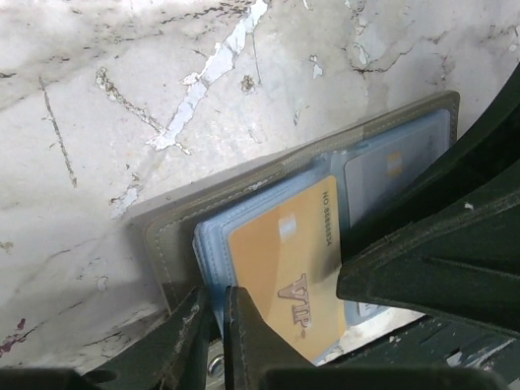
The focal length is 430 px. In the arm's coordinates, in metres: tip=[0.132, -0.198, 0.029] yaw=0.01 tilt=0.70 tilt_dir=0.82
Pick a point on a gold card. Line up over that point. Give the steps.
Gold card: pixel (284, 245)
Spot straight below the gripper: (195, 273)
Error right in the picture ~ 0.029 m
Error up in the picture ~ 0.012 m
Picture right, in the arm's axes = (cos(yaw), sin(yaw)) = (cos(0.01), sin(0.01)) = (1.000, 0.010)
Picture up, in the arm's axes = (-sin(yaw), cos(yaw)) = (-0.010, 1.000)
Move = error right * picture right + error up * picture up = 0.029 * (1.000, 0.010) + 0.012 * (-0.010, 1.000) = (0.029, 0.012) m
Target = tip + move = (0.132, -0.198) + (0.029, 0.012) = (0.161, -0.186) m
Distance to move = sqrt(0.029**2 + 0.012**2) = 0.031 m
Lined up already (within 0.02 m)? 0.031 >= 0.02, so no
